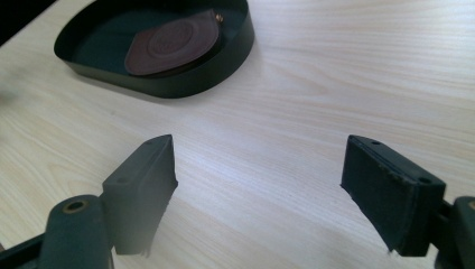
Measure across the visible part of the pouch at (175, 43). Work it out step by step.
Actual size ≈ 10.8 cm
Edge pixels: (125, 60), (218, 29)
Apparent size = sqrt((218 - 125)^2 + (60 - 29)^2) = 98 px
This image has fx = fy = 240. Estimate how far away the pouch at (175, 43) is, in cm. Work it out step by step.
Depth = focal length * actual size / apparent size = 240 * 10.8 / 98 = 26.4 cm
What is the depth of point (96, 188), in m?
0.219
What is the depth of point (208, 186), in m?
0.191
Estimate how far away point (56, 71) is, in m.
0.354
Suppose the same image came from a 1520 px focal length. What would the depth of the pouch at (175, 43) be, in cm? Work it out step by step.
Depth = focal length * actual size / apparent size = 1520 * 10.8 / 98 = 167.5 cm
